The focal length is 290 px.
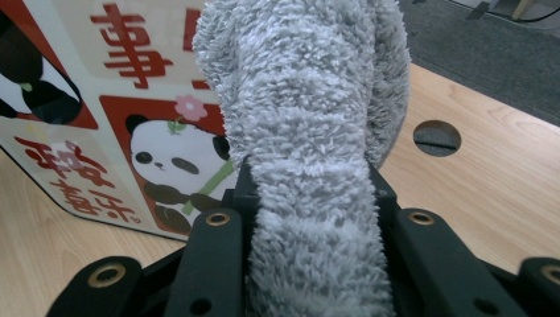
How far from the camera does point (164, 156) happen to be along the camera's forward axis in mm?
215

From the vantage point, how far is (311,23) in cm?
7.4

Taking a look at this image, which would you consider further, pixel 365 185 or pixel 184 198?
pixel 184 198

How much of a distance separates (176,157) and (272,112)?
0.510 feet

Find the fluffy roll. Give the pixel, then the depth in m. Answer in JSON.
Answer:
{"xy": [311, 132], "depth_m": 0.074}

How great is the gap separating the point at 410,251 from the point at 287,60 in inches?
2.16

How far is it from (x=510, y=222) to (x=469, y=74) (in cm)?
109.8

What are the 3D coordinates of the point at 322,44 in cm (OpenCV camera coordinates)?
(1.1, -2.9, 7.4)

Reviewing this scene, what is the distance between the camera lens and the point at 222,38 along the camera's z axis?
0.290 ft

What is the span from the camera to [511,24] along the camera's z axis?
1.227m

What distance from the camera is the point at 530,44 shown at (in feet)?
3.797

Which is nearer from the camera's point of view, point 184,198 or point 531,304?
point 531,304

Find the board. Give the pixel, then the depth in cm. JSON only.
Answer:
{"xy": [99, 119], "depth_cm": 21.0}

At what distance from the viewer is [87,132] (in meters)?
0.226

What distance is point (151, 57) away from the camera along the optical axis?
6.25 inches

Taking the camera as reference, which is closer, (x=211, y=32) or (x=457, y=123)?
(x=211, y=32)

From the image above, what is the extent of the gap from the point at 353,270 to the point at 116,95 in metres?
0.185

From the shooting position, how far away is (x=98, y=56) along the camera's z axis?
0.170 m

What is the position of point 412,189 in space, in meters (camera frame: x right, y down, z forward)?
(0.138, 0.032, 0.296)
